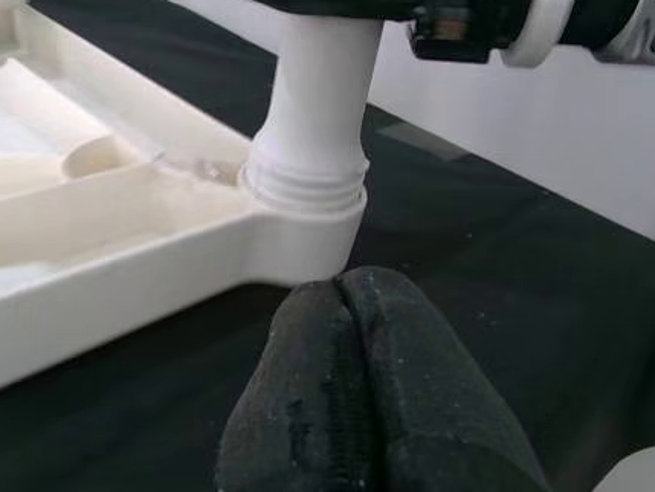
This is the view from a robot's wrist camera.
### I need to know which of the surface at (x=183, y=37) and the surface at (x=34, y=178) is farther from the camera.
the surface at (x=183, y=37)

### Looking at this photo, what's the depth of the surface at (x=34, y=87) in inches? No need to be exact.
13 inches

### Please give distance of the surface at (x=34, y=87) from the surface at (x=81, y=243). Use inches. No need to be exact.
5 inches

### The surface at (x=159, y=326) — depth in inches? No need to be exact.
10 inches

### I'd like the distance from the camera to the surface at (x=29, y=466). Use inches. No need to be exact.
7 inches

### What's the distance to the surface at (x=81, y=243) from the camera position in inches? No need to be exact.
10 inches

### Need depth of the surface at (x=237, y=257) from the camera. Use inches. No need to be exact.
10 inches

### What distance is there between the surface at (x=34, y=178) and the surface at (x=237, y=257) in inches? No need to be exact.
4 inches

